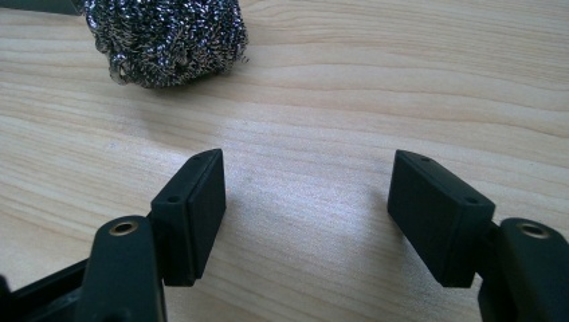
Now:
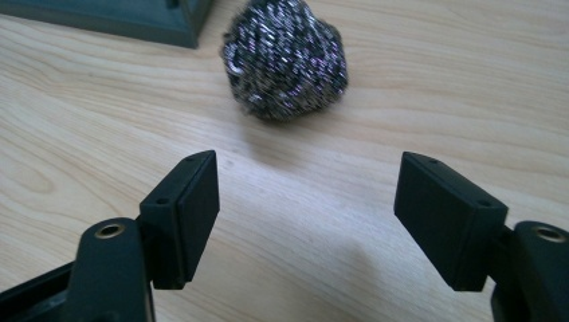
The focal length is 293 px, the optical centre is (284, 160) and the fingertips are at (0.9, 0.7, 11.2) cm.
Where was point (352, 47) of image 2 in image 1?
[266, 1]
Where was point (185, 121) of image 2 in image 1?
[59, 100]
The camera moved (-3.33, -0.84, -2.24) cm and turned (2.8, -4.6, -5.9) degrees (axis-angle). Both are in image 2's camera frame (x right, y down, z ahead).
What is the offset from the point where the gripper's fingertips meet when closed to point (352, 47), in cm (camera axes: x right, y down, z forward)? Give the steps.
In image 1: (266, 1)
Lens distortion: small
Without the rotation = (266, 1) rotated by (-2.8, 4.6, 5.9) degrees = (305, 19)
Parallax in x = 305 − 352 = -47 px
Pixels from centre = 305 − 284 = 21 px
Depth = (focal length × move right − pixels from centre × move ahead) ÷ parallax = (293 × (-3.33) − 21 × (-2.24)) ÷ (-47) = (-975.69 − (-47.04)) ÷ (-47) = -928.65 ÷ (-47) = 19.8 cm
Right of the camera = (x − centre x) × depth ÷ focal length = (352 − 284) × 19.8 ÷ 293 = 4.6 cm
Down from the camera = (y − centre y) × depth ÷ focal length = (47 − 160) × 19.8 ÷ 293 = -7.6 cm
From the fingertips = (right, down, depth) − fingertips = (4.6, -7.6, 19.8) − (0.9, 0.7, 11.2) = (3.7, -8.3, 8.6) cm
If I closed now, would that point be between the fingertips? no
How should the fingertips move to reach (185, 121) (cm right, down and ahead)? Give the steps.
In image 1: (59, 100)
Lens distortion: small
Without the rotation = (59, 100) rotated by (-2.8, 4.6, 5.9) degrees = (102, 97)
Parallax in x = 102 − 185 = -83 px
Pixels from centre = 102 − 284 = -182 px
Depth = (focal length × move right − pixels from centre × move ahead) ÷ parallax = (293 × (-3.33) − (-182) × (-2.24)) ÷ (-83) = (-975.69 − 407.68) ÷ (-83) = -1383.37 ÷ (-83) = 16.7 cm
Right of the camera = (x − centre x) × depth ÷ focal length = (185 − 284) × 16.7 ÷ 293 = -5.6 cm
Down from the camera = (y − centre y) × depth ÷ focal length = (121 − 160) × 16.7 ÷ 293 = -2.2 cm
From the fingertips = (right, down, depth) − fingertips = (-5.6, -2.2, 16.7) − (0.9, 0.7, 11.2) = (-6.5, -2.9, 5.5) cm
If I closed now, would that point be between the fingertips? no
